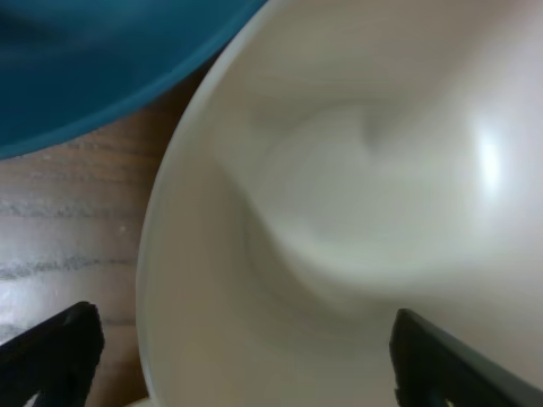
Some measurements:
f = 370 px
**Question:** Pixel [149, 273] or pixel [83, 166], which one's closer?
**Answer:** pixel [149, 273]

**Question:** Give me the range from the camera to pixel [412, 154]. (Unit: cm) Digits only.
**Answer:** 16.0

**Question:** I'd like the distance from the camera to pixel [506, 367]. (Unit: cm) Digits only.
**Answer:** 14.9

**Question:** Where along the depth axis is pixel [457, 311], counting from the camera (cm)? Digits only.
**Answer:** 16.5

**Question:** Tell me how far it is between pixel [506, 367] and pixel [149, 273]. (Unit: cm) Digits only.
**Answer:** 14.3

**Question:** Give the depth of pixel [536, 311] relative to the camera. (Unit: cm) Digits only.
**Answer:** 15.1

